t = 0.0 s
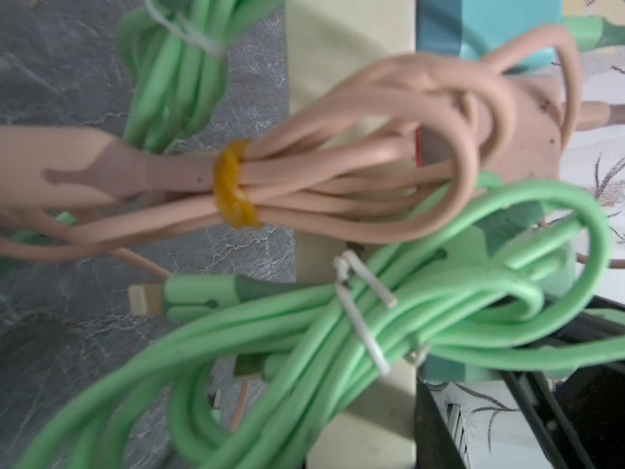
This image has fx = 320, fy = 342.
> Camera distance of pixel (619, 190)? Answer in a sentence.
Measured from the camera, pixel (619, 190) is 38.6 cm away.
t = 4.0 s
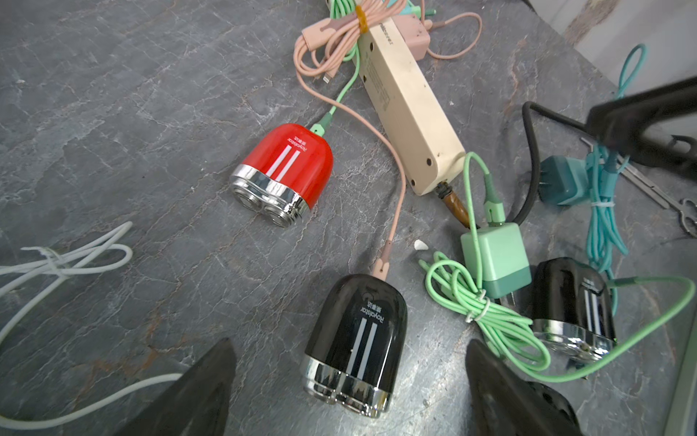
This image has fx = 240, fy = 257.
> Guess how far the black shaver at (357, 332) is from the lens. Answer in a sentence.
Looking through the camera, the black shaver at (357, 332) is about 13.7 cm away.
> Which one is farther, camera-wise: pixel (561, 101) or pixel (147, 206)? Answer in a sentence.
Of the two, pixel (561, 101) and pixel (147, 206), the farther is pixel (561, 101).
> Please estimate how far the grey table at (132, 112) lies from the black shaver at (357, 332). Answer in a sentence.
The real-world distance between the grey table at (132, 112) and the black shaver at (357, 332) is approximately 22.3 cm.
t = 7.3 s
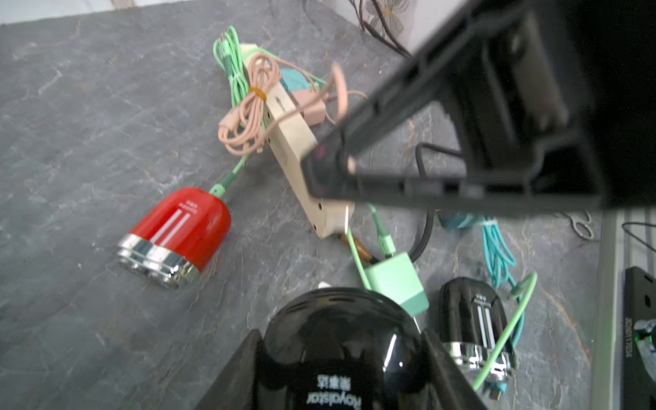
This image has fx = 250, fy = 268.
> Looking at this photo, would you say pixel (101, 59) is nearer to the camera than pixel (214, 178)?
Nope
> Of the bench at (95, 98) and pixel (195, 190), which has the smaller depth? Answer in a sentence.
Of the bench at (95, 98) and pixel (195, 190), the camera is closer to pixel (195, 190).
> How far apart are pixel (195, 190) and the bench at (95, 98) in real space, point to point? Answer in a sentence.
Measured point to point, pixel (195, 190) and the bench at (95, 98) are 18.4 cm apart.
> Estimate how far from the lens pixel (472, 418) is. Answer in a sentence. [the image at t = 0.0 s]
The depth at pixel (472, 418) is 53.4 cm.
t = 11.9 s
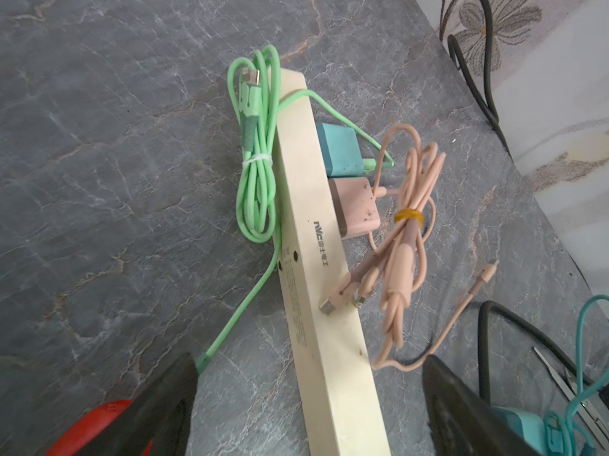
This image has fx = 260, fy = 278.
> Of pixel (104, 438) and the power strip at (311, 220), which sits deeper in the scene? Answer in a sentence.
Between pixel (104, 438) and the power strip at (311, 220), the object deeper in the scene is the power strip at (311, 220).
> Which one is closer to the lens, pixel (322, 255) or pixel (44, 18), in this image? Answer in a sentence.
Pixel (322, 255) and pixel (44, 18) differ in depth, and the closer of them is pixel (322, 255).
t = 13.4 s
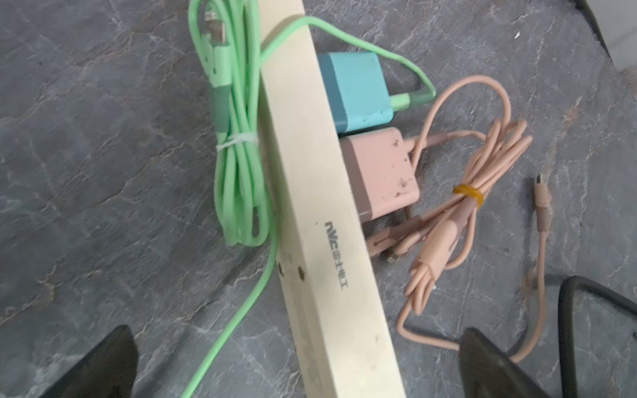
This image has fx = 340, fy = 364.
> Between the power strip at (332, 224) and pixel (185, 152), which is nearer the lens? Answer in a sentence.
Between pixel (185, 152) and the power strip at (332, 224), the one closer to the camera is the power strip at (332, 224).
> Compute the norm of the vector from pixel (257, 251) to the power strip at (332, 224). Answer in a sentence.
As the crow flies, pixel (257, 251) to the power strip at (332, 224) is 5.6 cm.
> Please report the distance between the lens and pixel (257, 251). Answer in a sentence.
From the look of it, pixel (257, 251) is 17.3 cm from the camera.
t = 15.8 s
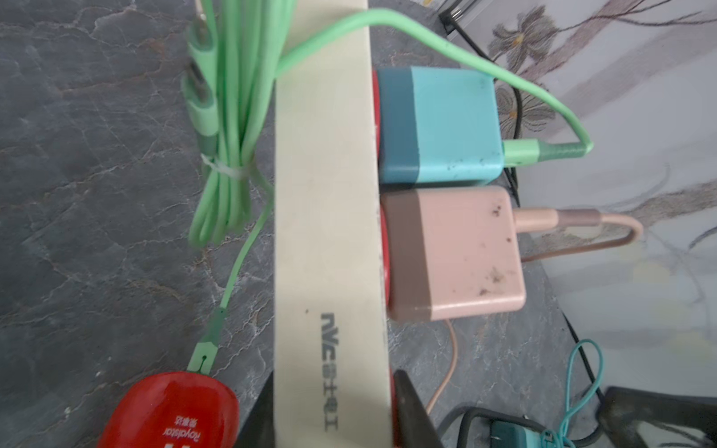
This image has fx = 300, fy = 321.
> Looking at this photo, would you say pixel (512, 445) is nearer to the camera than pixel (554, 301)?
Yep
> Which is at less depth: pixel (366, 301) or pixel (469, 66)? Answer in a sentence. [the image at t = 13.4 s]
Between pixel (366, 301) and pixel (469, 66), the lens is nearest to pixel (366, 301).
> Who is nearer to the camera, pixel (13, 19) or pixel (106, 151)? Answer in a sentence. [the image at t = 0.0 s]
Comparing how far pixel (13, 19) and pixel (106, 151) are from the camera, the nearer is pixel (106, 151).
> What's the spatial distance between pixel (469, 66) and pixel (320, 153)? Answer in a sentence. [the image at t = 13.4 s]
A straight line from pixel (469, 66) to pixel (320, 153) would be 17.3 cm long.
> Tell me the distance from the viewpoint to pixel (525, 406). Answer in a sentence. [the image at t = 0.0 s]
Pixel (525, 406) has a depth from the camera of 7.5 cm.
